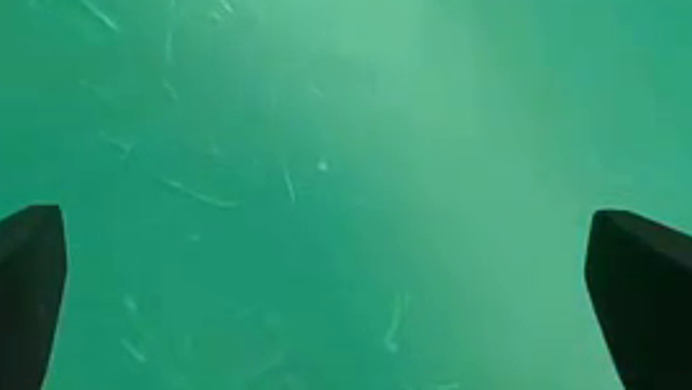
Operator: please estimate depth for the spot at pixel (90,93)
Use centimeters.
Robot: 32.8 cm.
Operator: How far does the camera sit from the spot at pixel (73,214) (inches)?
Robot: 12.9 in.
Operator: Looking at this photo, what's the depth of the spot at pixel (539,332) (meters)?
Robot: 0.331 m.
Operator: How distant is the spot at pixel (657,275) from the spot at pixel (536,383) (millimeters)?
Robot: 247 mm.
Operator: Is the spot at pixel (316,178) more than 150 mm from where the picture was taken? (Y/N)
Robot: Y.
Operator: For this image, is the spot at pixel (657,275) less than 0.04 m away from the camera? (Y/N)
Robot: N.
